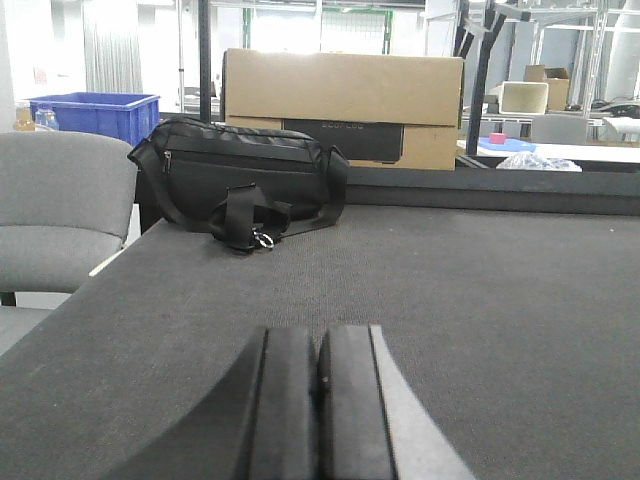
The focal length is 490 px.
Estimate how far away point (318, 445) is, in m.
0.076
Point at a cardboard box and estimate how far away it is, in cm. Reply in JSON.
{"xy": [387, 109], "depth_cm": 93.5}
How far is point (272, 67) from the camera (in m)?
0.927
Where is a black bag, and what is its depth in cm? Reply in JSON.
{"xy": [292, 177], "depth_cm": 82.1}
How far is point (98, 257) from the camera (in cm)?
117.3
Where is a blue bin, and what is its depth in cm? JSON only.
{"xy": [127, 117], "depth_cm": 151.0}
